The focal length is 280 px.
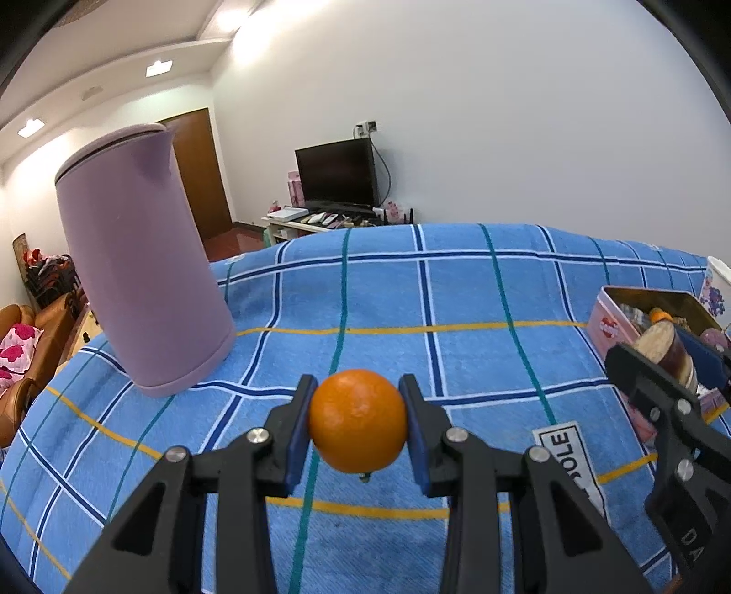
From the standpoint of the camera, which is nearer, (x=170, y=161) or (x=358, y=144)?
(x=170, y=161)

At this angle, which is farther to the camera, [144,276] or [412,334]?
[412,334]

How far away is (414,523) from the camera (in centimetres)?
11.2

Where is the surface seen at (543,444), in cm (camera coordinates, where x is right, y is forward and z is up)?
(11.8, 13.3, -8.3)

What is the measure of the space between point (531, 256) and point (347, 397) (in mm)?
267

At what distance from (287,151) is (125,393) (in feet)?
8.418

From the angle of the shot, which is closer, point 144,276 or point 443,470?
point 443,470

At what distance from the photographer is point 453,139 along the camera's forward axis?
3.809 ft

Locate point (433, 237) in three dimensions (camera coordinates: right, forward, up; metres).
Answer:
(0.081, 0.284, 0.080)

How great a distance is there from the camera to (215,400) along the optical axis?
0.198m

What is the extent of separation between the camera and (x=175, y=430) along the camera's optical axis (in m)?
0.172

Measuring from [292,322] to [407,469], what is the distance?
183mm

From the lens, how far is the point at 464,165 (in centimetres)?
119.9

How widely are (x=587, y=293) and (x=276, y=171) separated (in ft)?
9.403

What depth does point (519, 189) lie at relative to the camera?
1.053 m

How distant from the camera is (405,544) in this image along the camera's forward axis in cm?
10.3

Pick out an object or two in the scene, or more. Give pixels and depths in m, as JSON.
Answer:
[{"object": "blue checked cloth", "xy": [457, 293], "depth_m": 0.257}]

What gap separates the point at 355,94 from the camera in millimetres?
1403
